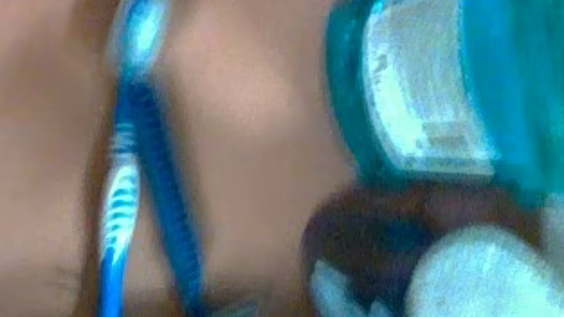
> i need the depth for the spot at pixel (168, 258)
0.247 metres.
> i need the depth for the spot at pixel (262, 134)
0.262 metres.
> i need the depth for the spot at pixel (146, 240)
0.246 metres.
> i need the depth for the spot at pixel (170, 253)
0.247 metres.
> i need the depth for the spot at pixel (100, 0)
0.238 metres.
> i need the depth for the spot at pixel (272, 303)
0.265 metres.
